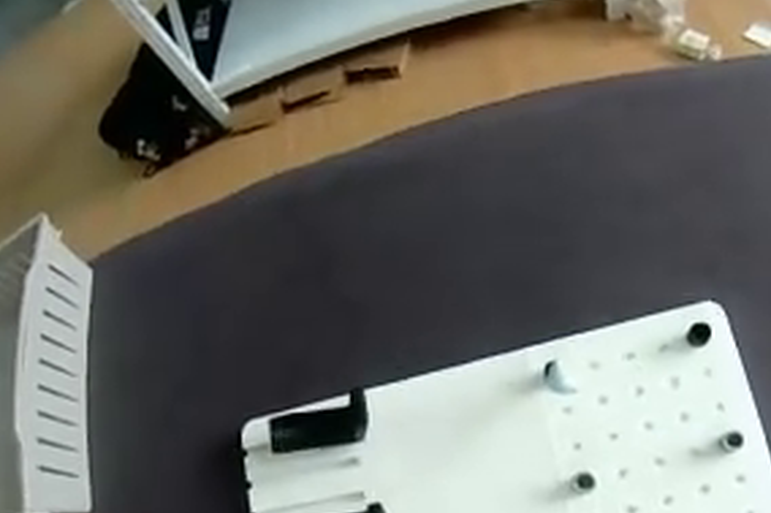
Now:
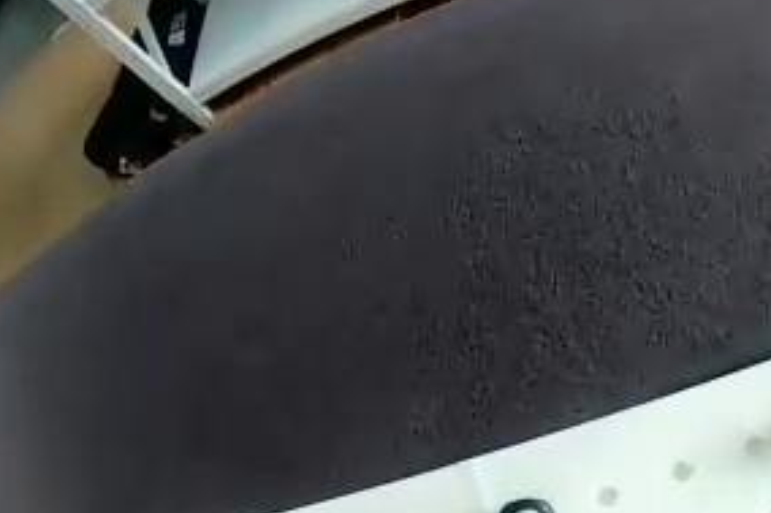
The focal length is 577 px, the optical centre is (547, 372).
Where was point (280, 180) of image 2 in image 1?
[408, 196]
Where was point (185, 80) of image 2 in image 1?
[209, 75]
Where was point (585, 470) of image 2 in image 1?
[582, 355]
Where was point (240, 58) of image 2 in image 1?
[260, 61]
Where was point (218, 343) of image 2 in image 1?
[367, 287]
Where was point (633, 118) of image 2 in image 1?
[615, 187]
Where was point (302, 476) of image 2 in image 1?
[426, 360]
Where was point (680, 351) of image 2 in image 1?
[629, 305]
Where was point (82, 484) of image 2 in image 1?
[240, 374]
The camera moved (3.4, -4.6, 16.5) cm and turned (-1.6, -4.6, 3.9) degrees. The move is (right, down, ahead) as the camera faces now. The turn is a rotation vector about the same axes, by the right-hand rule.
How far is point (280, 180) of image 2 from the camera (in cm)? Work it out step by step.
Match in image 1: (408, 196)
Lens distortion: too large to triangulate
Depth by eye ≈ 20.1 cm
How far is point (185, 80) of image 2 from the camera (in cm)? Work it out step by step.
Match in image 1: (209, 75)
Lens distortion: too large to triangulate
Depth by eye ≈ 112.5 cm
